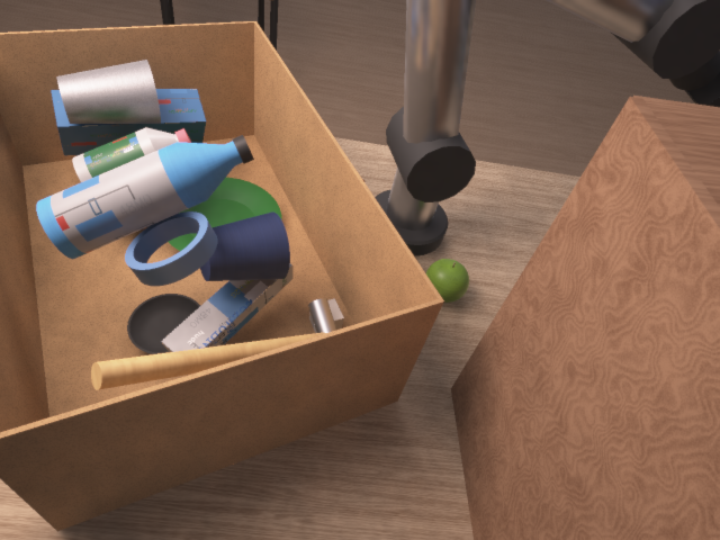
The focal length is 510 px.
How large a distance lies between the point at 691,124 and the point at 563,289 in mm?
153

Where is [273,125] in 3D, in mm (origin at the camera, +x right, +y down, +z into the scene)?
(-145, -244, 864)

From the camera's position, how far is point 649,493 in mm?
315

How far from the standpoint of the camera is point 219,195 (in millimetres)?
860

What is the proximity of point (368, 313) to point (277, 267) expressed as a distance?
0.145 meters

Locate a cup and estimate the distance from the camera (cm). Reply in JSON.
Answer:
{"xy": [250, 250], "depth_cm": 59.0}

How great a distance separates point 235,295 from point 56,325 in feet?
0.788

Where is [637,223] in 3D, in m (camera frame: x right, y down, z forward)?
(0.188, -0.032, 0.347)

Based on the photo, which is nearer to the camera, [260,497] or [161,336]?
[260,497]

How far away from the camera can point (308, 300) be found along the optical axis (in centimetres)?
75.5

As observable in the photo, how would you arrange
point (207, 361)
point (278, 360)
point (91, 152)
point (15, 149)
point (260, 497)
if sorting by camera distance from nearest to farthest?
point (278, 360) < point (207, 361) < point (260, 497) < point (91, 152) < point (15, 149)

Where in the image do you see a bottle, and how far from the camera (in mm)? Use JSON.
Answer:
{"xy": [137, 195], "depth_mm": 535}

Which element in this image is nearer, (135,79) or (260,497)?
(260,497)

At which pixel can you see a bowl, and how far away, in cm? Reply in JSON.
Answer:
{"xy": [159, 321], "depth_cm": 68.9}

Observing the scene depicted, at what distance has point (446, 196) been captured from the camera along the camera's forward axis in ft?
2.530

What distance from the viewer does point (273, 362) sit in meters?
0.453

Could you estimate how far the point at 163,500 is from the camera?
0.554 meters

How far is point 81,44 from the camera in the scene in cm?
74.5

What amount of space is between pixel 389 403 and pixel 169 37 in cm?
64.1

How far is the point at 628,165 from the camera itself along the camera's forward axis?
362mm
